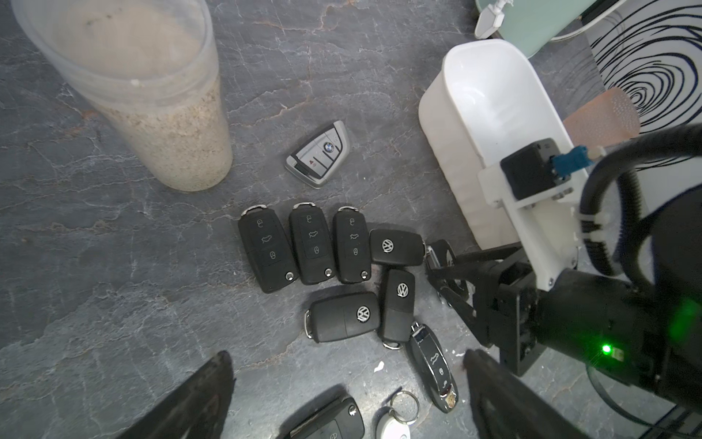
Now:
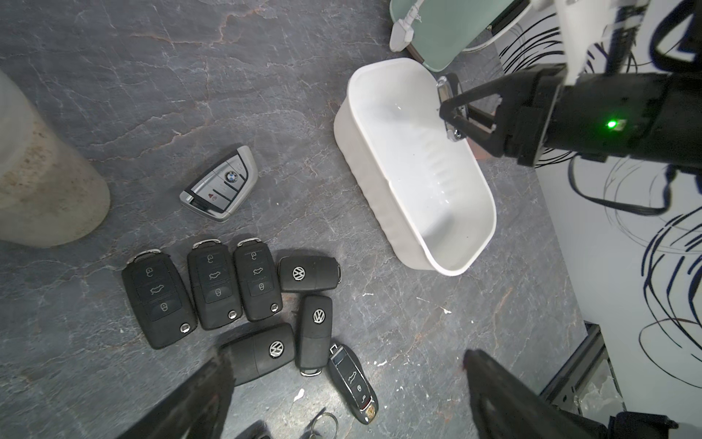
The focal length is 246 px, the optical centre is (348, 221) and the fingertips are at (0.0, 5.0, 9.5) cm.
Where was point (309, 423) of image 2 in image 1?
[387, 397]
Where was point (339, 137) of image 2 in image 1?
[423, 119]
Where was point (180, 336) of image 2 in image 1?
[284, 283]
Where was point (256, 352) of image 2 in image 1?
[345, 312]
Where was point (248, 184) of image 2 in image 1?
[342, 155]
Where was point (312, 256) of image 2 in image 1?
[399, 231]
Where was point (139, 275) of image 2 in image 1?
[252, 224]
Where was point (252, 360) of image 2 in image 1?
[342, 319]
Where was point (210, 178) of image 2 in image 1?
[311, 146]
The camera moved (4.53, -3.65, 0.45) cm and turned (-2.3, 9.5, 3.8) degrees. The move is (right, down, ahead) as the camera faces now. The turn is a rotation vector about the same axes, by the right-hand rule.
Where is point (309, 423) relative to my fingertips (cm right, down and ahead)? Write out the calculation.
Same point in image 1: (387, 397)
Lens distortion: small
Corrected for the turn = (387, 397) rotated by (2.3, -9.5, -3.8) degrees = (356, 378)
Disparity in x = 356 - 309 = 47 px
Pixels from centre = 356 - 348 = 8 px
Depth = (focal length × move right - pixels from centre × move ahead) / disparity = (246 × 4.53 - 8 × 0.45) / 47 = (1114.38 - 3.6) / 47 = 1110.78 / 47 = 23.6 cm
Right of the camera ≈ -3.7 cm
Down from the camera ≈ 18.1 cm
Offset = (right, down, depth) - fingertips = (-3.7, 18.1, 23.6) - (0.0, 5.0, 9.5) = (-3.7, 13.1, 14.1) cm
Between the fingers? no
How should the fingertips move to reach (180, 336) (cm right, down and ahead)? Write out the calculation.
Same point in image 1: (284, 283)
Lens distortion: small
Corrected for the turn = (284, 283) rotated by (2.3, -9.5, -3.8) degrees = (243, 282)
Disparity in x = 243 - 180 = 63 px
Pixels from centre = 243 - 348 = -105 px
Depth = (focal length × move right - pixels from centre × move ahead) / disparity = (246 × 4.53 - (-105) × 0.45) / 63 = (1114.38 - (-47.25)) / 63 = 1161.63 / 63 = 18.4 cm
Right of the camera ≈ -12.6 cm
Down from the camera ≈ 8.0 cm
Offset = (right, down, depth) - fingertips = (-12.6, 8.0, 18.4) - (0.0, 5.0, 9.5) = (-12.6, 3.0, 8.9) cm
Between the fingers? no
